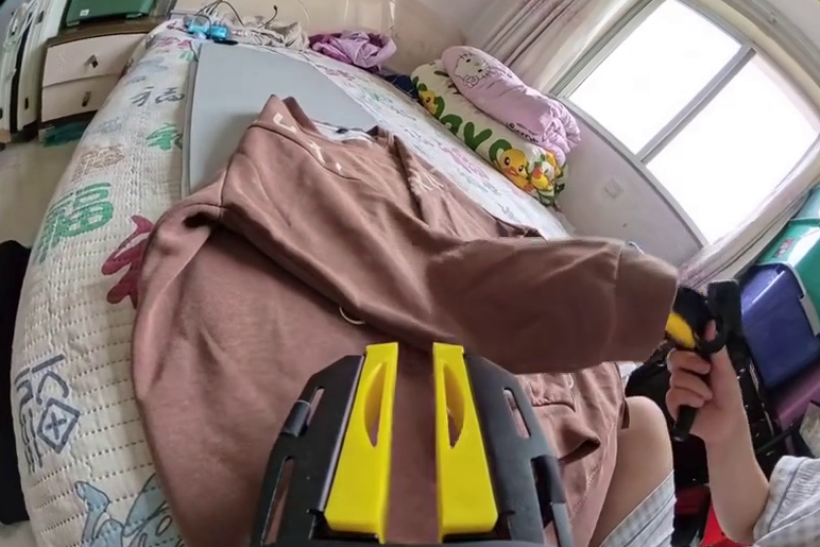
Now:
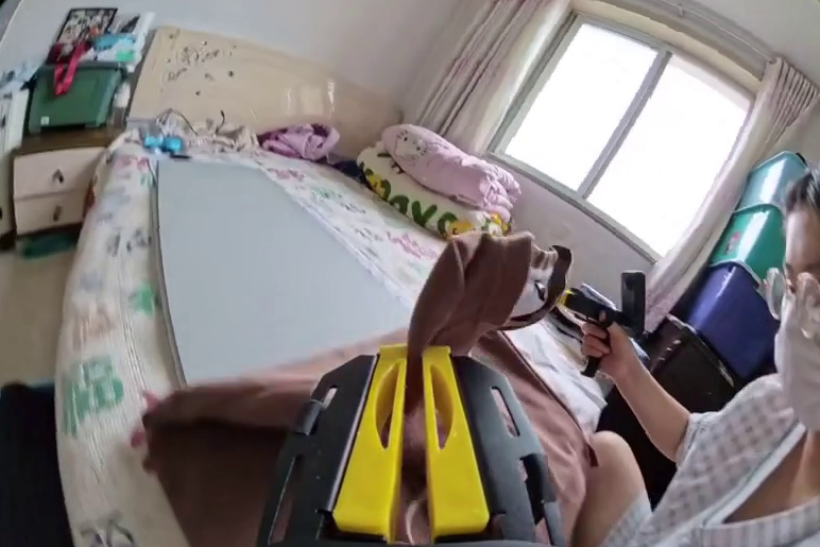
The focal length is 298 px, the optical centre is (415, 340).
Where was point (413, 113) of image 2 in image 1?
[478, 40]
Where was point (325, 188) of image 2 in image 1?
[375, 91]
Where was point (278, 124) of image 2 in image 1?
[332, 29]
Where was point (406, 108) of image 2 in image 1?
[471, 35]
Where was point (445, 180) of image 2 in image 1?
[504, 106]
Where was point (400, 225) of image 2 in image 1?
[451, 141]
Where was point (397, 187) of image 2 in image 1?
[451, 106]
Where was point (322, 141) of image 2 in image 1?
[377, 51]
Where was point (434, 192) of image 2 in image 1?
[491, 117]
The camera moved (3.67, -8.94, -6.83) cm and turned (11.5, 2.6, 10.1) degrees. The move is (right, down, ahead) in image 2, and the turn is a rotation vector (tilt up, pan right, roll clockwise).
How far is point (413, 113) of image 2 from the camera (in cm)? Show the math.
Match in image 1: (478, 40)
Lens distortion: too large to triangulate
Depth by eye ≈ 211.5 cm
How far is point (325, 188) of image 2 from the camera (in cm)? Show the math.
Match in image 1: (375, 91)
Lens distortion: too large to triangulate
Depth by eye ≈ 130.3 cm
